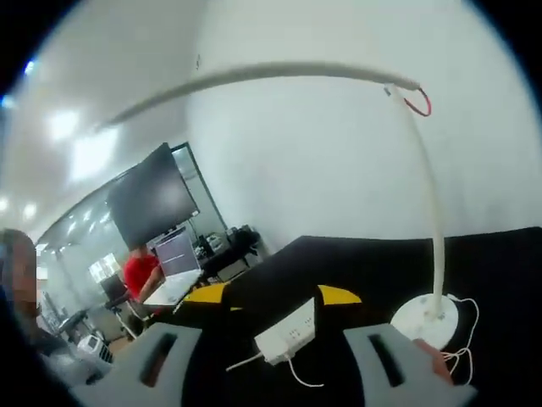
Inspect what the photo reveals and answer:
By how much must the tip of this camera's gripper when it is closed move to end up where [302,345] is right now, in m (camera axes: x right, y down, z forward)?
(0.052, 0.230, 0.155)

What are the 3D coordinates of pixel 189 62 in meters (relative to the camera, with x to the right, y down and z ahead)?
(-0.822, -1.425, 1.217)

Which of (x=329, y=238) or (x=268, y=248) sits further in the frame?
(x=268, y=248)

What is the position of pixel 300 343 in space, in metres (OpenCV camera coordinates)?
(0.058, 0.283, 0.286)

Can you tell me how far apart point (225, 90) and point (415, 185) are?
1204 mm

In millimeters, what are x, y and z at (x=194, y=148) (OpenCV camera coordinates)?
(-1177, -864, 2455)

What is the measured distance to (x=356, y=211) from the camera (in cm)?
63.9

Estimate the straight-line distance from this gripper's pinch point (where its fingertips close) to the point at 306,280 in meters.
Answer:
0.492

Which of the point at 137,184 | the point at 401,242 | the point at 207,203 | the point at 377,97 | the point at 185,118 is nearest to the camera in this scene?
the point at 377,97

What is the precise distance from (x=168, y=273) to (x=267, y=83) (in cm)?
114.5

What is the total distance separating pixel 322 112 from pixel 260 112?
406mm

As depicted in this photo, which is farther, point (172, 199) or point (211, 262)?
point (211, 262)

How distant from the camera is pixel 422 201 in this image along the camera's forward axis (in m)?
0.398

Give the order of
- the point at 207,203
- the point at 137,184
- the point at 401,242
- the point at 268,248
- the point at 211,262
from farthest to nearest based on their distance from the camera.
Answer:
the point at 207,203 > the point at 268,248 > the point at 211,262 > the point at 137,184 > the point at 401,242

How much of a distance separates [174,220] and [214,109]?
101.5 cm

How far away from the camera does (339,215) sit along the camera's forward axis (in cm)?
73.1

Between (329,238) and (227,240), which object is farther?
(227,240)

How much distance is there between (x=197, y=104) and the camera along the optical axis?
156.3cm

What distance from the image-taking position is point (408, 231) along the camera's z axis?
1.553ft

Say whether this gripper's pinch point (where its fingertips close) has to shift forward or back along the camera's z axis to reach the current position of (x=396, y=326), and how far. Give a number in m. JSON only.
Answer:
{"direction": "forward", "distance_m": 0.088}

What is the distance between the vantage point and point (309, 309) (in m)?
0.377

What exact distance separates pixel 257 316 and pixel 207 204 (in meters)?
2.549

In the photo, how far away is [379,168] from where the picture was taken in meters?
0.482

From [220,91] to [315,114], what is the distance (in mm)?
878

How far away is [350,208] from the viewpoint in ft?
2.170

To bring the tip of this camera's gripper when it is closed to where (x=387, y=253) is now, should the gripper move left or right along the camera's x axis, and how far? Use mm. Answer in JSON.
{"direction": "right", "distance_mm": 344}

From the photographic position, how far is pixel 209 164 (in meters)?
2.070
